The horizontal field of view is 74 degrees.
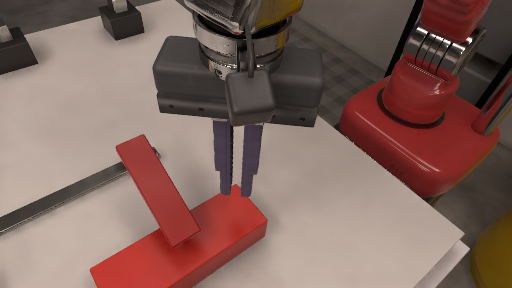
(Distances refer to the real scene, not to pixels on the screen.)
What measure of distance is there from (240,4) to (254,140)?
0.465 feet

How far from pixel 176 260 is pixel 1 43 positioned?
0.566m

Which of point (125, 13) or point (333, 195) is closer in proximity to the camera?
point (333, 195)

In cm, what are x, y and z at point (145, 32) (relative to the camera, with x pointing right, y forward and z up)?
(-25.8, 78.8, 26.0)

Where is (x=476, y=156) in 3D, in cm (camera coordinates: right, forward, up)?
(52.1, 79.8, -3.0)

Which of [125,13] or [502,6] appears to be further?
[502,6]

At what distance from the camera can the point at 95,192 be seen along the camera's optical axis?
0.490 meters

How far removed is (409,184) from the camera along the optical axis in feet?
2.662

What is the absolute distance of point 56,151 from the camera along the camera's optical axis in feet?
1.760

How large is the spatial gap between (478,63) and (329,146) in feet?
3.246

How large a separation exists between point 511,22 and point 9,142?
1335mm

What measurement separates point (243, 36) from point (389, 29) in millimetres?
2364

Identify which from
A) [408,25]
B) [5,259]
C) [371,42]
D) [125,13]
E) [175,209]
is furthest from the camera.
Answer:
[371,42]

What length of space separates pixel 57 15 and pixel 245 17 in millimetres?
3111

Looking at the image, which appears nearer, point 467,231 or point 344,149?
point 344,149

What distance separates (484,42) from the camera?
3.684 ft

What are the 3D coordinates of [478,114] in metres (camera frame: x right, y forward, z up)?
(0.583, 0.887, 0.077)

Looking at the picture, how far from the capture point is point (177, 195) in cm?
38.8

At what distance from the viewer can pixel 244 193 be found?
1.240 feet

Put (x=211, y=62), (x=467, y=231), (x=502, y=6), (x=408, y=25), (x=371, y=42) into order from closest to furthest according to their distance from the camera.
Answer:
(x=211, y=62)
(x=502, y=6)
(x=408, y=25)
(x=467, y=231)
(x=371, y=42)

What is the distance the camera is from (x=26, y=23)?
2.594m

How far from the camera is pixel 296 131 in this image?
0.599 meters

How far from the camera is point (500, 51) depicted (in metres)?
1.097
